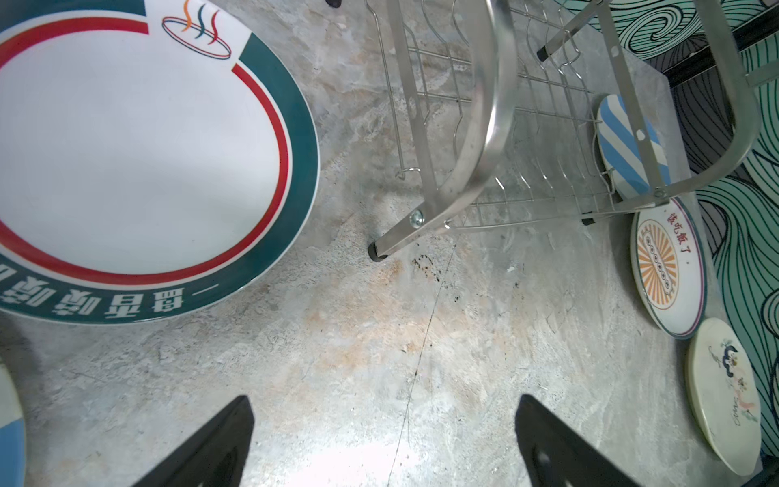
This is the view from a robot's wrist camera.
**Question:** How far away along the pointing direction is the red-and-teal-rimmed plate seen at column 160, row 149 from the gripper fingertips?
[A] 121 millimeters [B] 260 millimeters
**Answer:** [A] 121 millimeters

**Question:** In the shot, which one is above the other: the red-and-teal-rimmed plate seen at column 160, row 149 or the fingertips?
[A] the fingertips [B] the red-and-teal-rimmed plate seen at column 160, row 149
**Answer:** [B] the red-and-teal-rimmed plate seen at column 160, row 149

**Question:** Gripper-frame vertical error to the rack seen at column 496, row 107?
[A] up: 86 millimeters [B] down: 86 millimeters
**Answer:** [A] up: 86 millimeters

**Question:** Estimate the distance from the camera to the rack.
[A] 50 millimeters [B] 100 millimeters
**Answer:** [B] 100 millimeters

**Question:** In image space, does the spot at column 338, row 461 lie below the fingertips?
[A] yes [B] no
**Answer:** [A] yes

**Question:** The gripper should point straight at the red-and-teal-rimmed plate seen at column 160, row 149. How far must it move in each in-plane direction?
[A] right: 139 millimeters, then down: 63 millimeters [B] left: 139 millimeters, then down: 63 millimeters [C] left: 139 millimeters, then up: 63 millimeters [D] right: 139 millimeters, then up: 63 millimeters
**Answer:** [C] left: 139 millimeters, then up: 63 millimeters

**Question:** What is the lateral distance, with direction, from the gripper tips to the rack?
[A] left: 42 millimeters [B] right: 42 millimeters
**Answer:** [B] right: 42 millimeters

